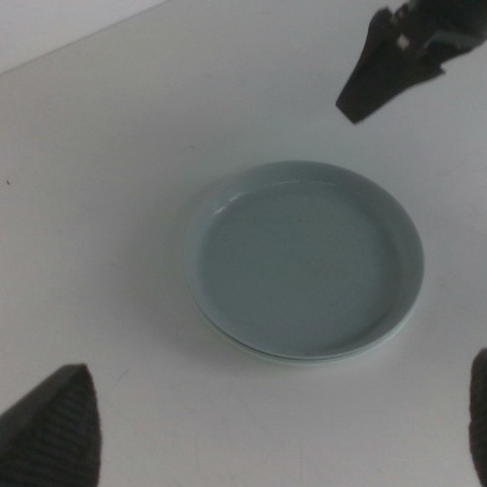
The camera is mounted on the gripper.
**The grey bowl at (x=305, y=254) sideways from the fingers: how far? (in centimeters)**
Right 2.4 centimeters

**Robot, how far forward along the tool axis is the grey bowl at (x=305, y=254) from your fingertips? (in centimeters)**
35.1 centimeters

